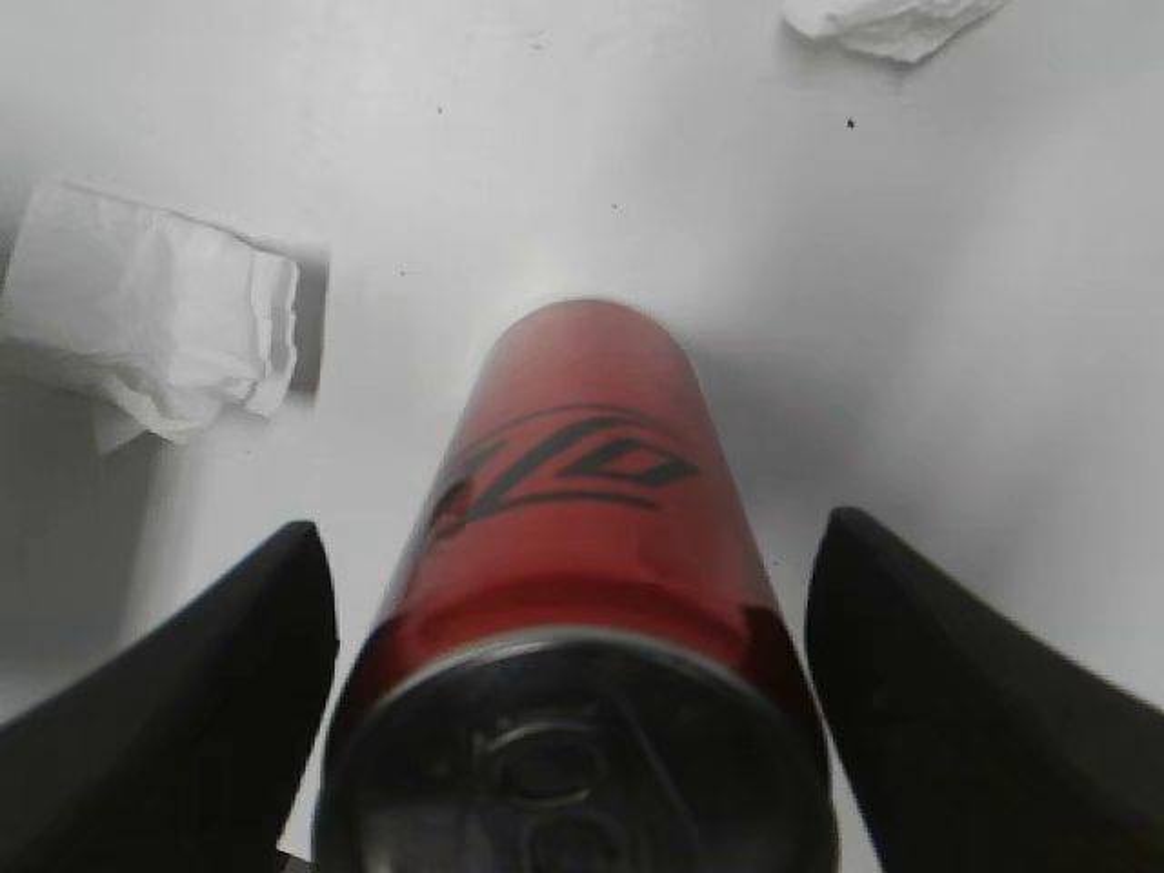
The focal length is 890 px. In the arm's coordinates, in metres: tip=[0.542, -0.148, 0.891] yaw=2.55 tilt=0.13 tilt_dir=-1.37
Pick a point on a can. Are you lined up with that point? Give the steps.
Can: at (575, 699)
Going straight down, the gripper lands at: (577, 590)
Offset right in the picture ≈ 0.001 m
Offset up in the picture ≈ 0.009 m (measured parallel to the ground, though from here the point appears below the landing spot)
Picture right, in the arm's axes = (cos(yaw), sin(yaw)) = (cos(2.55), sin(2.55)) = (-0.830, 0.558)
Picture up, in the arm's axes = (-sin(yaw), cos(yaw)) = (-0.558, -0.830)
Move = offset right × picture right + offset up × picture up = 0.001 × (-0.830, 0.558) + 0.009 × (-0.558, -0.830) = (-0.006, -0.007) m
Goal = tip + move = (0.542, -0.148) + (-0.006, -0.007) = (0.536, -0.155) m
Distance to move = √((-0.006)² + (-0.007)²) = 0.009 m
Lined up (within 0.02 m)? 0.009 < 0.02, so yes
